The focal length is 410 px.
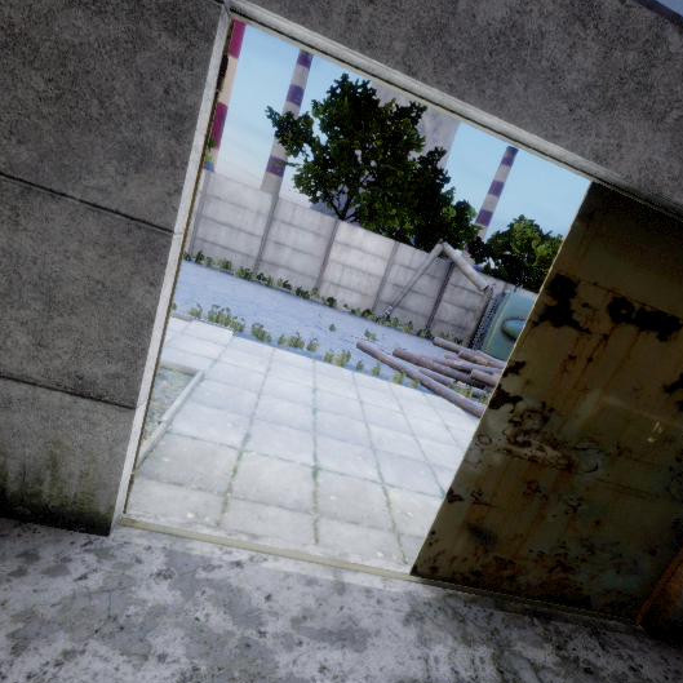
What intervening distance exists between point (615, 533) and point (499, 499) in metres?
1.41

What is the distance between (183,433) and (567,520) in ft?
15.0

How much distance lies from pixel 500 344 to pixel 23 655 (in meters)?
16.5

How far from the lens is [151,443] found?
4717 mm

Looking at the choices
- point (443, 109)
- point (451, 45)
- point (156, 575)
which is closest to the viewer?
point (451, 45)

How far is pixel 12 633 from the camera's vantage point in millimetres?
2509

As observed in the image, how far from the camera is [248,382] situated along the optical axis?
25.1 feet

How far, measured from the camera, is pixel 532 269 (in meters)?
22.3

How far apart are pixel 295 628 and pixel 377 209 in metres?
20.9

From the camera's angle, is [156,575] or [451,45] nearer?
[451,45]

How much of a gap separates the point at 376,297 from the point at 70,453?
1762 cm

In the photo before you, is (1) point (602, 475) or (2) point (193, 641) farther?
(1) point (602, 475)

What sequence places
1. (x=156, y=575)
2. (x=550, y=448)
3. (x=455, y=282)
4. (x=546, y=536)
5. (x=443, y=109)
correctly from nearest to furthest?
(x=443, y=109) → (x=156, y=575) → (x=550, y=448) → (x=546, y=536) → (x=455, y=282)

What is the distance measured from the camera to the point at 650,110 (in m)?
2.82

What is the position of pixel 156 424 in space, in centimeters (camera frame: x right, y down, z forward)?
(-237, 109, 539)

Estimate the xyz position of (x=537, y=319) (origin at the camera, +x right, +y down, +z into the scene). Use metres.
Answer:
(1.63, -0.17, 3.37)

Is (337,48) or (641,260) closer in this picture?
(337,48)

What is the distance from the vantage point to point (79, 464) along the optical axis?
320cm

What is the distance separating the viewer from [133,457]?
3.44m

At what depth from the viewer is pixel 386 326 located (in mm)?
19364

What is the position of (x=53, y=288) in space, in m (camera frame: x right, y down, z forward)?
(-1.90, -0.34, 2.88)

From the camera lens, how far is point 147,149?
2703mm

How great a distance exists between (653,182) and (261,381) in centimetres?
652
